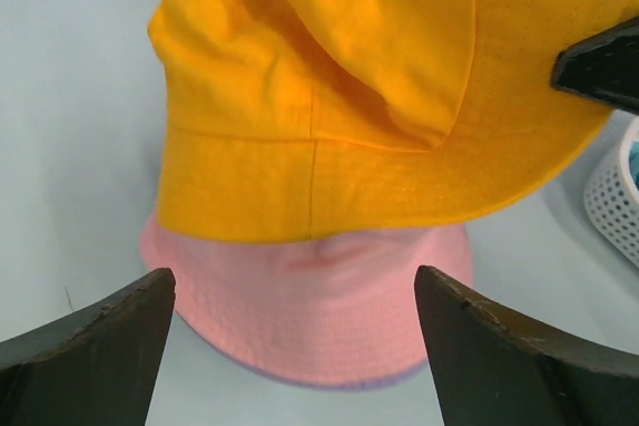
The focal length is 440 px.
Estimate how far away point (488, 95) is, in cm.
16.5
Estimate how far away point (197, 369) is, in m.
0.394
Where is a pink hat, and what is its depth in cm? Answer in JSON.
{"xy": [318, 313], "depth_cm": 25.8}
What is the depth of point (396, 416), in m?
0.409
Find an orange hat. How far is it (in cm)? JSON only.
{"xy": [353, 93], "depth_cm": 19.9}
